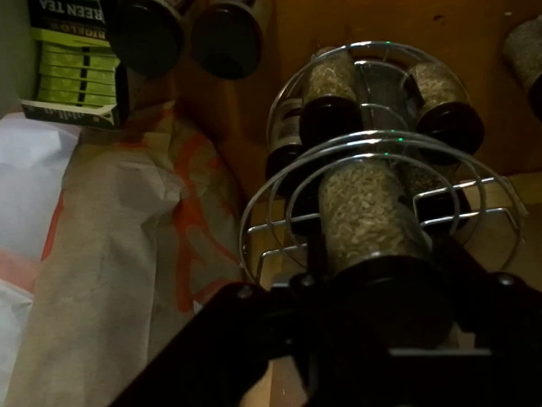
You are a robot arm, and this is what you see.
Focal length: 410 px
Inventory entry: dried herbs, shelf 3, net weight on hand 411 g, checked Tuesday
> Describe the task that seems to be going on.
A gripper seems to be picking up a jar from a wire rack, or putting it back.
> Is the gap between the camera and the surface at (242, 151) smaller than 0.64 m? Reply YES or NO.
YES
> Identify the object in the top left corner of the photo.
It is a box of green tea with green packets showing.
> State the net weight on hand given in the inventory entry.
411 g
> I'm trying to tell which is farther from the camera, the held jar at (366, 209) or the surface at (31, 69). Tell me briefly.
Probably the surface at (31, 69).
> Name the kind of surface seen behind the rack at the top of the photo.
A brown, wood-like surface
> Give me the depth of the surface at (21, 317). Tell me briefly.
Estimated at 0.298 m.
